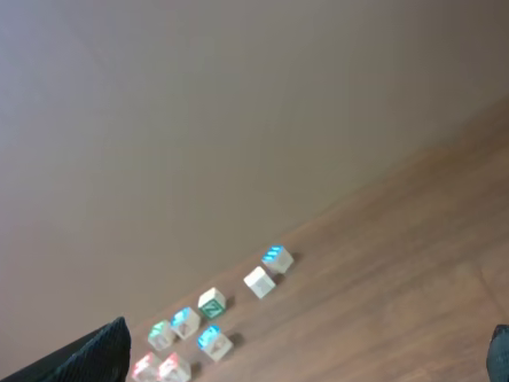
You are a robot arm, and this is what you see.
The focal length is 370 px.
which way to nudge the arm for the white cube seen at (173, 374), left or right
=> left
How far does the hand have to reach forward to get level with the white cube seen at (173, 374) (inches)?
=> roughly 10.4 in
